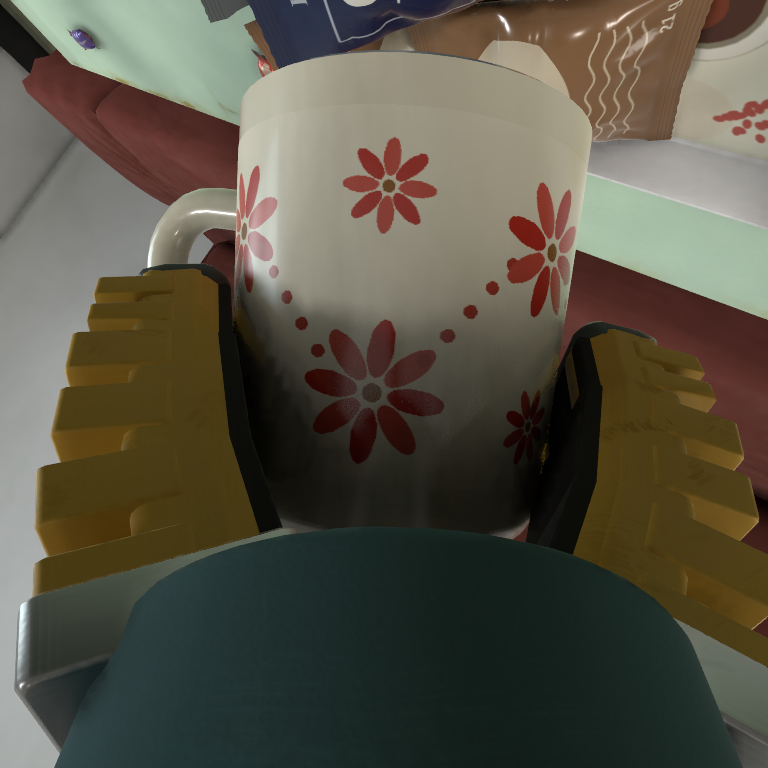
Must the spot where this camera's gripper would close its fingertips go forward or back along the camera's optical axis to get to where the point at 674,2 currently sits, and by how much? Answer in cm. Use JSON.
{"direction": "forward", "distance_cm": 11.3}

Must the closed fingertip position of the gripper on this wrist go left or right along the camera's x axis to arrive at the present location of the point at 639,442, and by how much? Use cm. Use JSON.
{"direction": "right", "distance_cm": 3.8}

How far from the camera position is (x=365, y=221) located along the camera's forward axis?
9.0cm

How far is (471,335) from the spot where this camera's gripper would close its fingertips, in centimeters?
2.8

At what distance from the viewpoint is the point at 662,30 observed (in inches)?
9.53

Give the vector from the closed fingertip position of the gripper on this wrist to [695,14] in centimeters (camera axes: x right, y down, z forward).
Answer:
(13.3, -16.0, 11.8)

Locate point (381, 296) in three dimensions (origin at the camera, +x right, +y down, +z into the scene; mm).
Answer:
(0, -15, 91)

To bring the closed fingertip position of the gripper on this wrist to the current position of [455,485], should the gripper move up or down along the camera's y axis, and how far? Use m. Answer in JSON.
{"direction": "down", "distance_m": 0.020}

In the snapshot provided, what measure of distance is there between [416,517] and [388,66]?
0.248 ft

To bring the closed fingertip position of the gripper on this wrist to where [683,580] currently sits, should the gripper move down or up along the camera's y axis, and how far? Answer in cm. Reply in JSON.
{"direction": "down", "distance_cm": 2.7}

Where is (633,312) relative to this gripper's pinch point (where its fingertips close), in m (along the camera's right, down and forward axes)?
(0.255, -0.072, 0.439)

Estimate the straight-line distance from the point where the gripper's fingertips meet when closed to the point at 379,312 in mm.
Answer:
29

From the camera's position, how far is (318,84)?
91 millimetres

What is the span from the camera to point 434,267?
9.0 centimetres

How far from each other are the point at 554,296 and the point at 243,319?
2.42 inches

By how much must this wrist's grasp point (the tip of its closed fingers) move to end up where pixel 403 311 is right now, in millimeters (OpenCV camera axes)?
(0, -10, -27)

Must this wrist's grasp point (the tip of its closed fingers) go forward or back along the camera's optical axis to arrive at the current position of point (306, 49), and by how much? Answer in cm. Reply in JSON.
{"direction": "forward", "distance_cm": 12.9}

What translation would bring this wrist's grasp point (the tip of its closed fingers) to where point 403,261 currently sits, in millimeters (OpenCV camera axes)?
(0, -18, -28)

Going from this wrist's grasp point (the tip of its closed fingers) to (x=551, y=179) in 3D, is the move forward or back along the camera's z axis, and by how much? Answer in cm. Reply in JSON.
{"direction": "back", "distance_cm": 2.1}

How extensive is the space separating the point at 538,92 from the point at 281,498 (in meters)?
0.09
